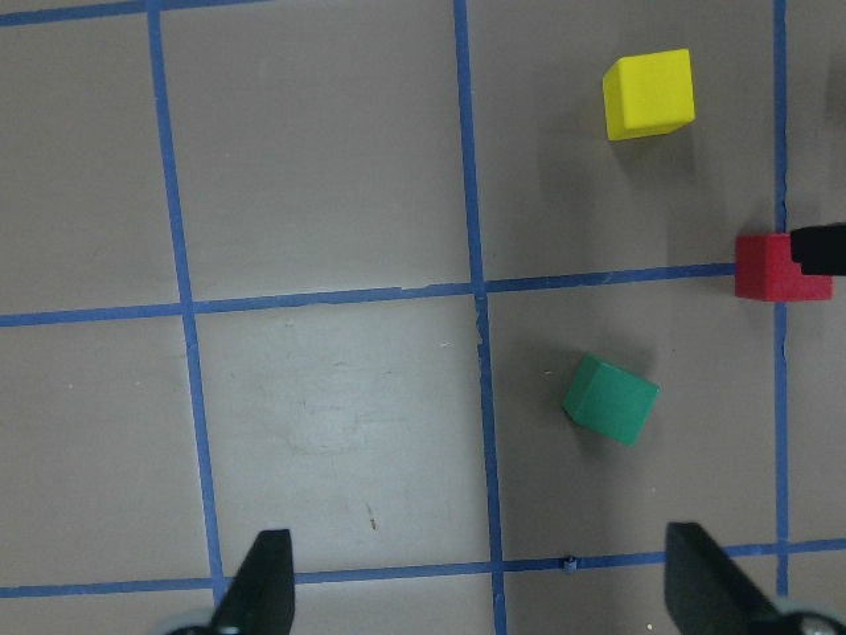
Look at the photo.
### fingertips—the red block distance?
14.8 inches in a straight line.

